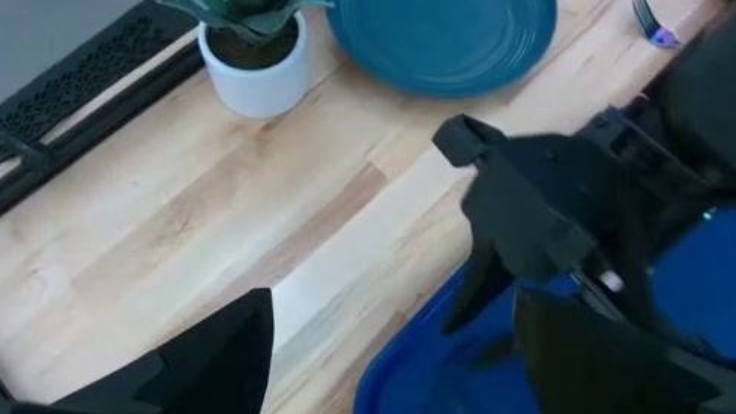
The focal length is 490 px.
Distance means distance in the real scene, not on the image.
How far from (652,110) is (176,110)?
42.9 cm

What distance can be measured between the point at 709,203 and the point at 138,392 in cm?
21.9

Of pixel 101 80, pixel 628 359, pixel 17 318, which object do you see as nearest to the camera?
pixel 628 359

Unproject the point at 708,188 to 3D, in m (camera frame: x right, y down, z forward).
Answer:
(0.131, -0.007, 0.191)

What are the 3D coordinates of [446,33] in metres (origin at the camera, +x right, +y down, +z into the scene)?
(0.086, -0.191, 0.547)

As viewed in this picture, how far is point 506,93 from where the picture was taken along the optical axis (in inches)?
20.91

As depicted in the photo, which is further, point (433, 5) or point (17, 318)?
point (433, 5)

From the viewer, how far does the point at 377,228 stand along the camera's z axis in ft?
1.536

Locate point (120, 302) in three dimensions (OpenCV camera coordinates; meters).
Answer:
(-0.223, 0.086, 0.425)

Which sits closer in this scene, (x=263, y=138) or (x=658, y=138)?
(x=658, y=138)

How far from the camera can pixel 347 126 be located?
502 mm

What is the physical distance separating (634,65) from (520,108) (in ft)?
0.490

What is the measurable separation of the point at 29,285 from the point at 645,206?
480 mm

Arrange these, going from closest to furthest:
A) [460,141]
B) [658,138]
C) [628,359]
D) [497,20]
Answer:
[628,359]
[658,138]
[460,141]
[497,20]

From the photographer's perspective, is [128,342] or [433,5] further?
[433,5]

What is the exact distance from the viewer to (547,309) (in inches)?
3.63

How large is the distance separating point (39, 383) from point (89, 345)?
49mm

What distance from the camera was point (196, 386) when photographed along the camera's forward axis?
64mm

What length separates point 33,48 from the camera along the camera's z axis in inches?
56.09

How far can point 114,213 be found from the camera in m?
0.451

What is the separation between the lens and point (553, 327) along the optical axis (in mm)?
89

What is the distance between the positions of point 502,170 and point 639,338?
12.2cm

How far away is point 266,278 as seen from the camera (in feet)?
1.453
